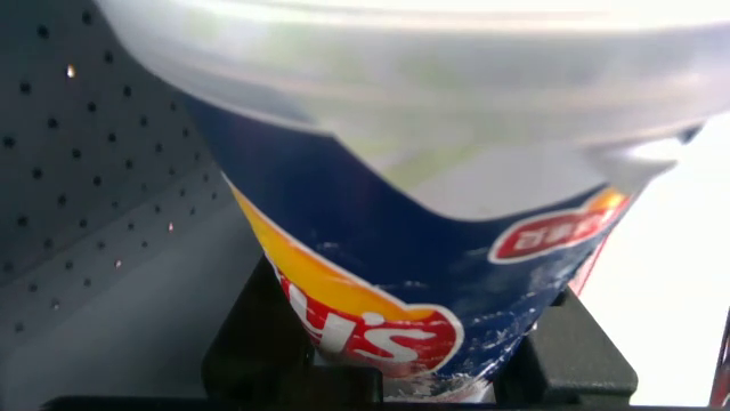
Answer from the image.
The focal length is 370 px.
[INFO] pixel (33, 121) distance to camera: 22.8 cm
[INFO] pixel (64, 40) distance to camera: 22.2 cm
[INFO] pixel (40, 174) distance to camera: 24.5 cm
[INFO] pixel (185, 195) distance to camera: 33.4 cm
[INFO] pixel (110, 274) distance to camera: 30.7 cm
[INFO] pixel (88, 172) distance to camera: 26.4 cm
